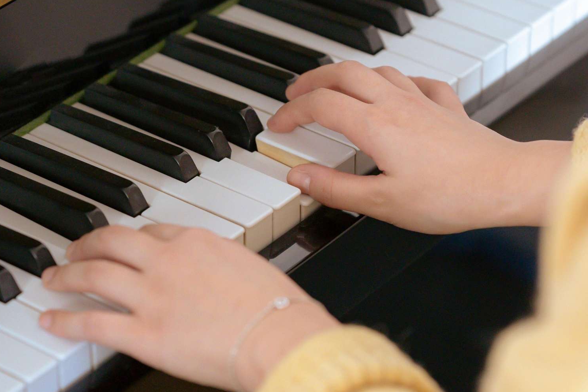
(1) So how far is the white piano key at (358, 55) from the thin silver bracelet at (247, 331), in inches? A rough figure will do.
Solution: about 12 inches
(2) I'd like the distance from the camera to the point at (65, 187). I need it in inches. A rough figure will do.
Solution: about 38 inches
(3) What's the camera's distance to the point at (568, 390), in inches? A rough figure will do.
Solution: about 25 inches
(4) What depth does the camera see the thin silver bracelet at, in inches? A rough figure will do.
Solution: about 31 inches
